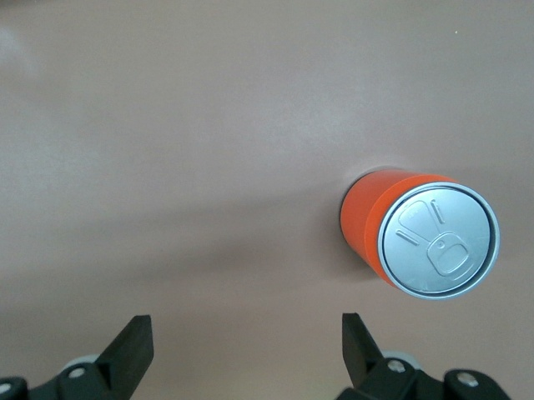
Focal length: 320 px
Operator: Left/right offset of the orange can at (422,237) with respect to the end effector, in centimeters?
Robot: 22.0 centimeters right
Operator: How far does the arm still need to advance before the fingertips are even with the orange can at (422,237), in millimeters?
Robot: 267 millimeters
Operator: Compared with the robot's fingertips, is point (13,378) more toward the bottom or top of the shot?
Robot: bottom
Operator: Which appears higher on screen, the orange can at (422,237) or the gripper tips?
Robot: the orange can at (422,237)
